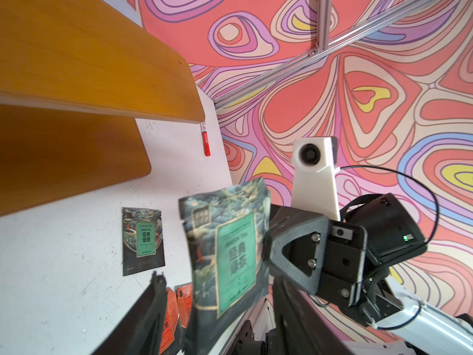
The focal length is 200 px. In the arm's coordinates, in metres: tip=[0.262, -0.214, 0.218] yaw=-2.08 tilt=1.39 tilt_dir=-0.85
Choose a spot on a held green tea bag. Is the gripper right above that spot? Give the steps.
Held green tea bag: pixel (229, 255)
Where the gripper would land: (208, 288)
Error right in the image ≈ 0.005 m
Error up in the image ≈ 0.015 m
Image right, in the arm's axes = (cos(yaw), sin(yaw)) = (cos(-2.08), sin(-2.08)) = (-0.487, -0.873)
Image up, in the arm's axes = (-sin(yaw), cos(yaw)) = (0.873, -0.487)
Move = error right * image right + error up * image up = 0.005 * (-0.487, -0.873) + 0.015 * (0.873, -0.487) = (0.011, -0.012) m
Goal = tip + move = (0.262, -0.214) + (0.011, -0.012) = (0.273, -0.226) m
Distance to move = sqrt(0.011^2 + (-0.012)^2) = 0.016 m
Lined up (within 0.02 m)? 0.016 < 0.02, so yes
